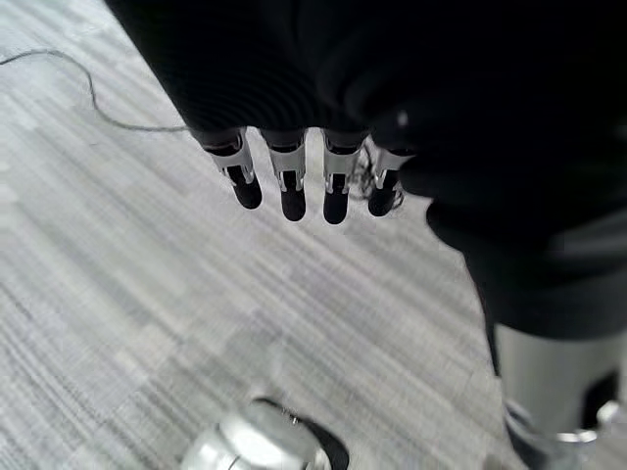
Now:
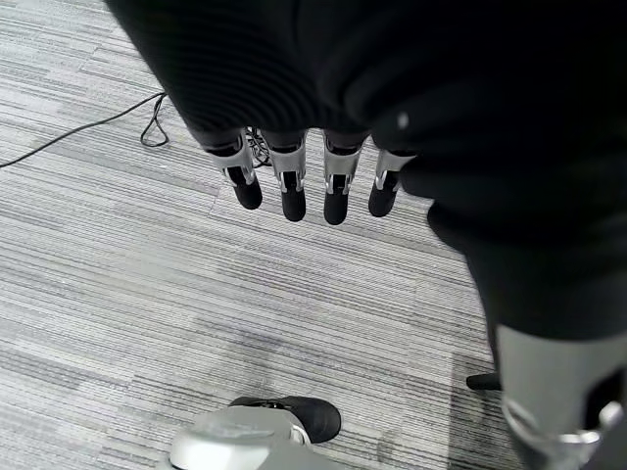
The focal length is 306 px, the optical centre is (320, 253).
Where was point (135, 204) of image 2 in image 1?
hidden
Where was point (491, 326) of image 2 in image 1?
on the gripper
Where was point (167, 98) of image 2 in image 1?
hidden
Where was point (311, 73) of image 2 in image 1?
on the gripper
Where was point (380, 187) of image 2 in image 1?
on the gripper
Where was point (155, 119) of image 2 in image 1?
hidden
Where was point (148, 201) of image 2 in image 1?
hidden
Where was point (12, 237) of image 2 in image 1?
[142, 184]
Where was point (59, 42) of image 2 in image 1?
hidden
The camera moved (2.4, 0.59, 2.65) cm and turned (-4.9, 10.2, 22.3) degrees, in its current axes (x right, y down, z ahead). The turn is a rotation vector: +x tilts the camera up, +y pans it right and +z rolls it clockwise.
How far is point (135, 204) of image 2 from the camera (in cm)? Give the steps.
Same point in image 1: hidden, so can't triangulate
Estimated depth ≈ 60.5 cm
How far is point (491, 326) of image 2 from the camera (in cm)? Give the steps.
Same point in image 1: it moves with the camera, so can't triangulate
Estimated depth ≈ 7.7 cm
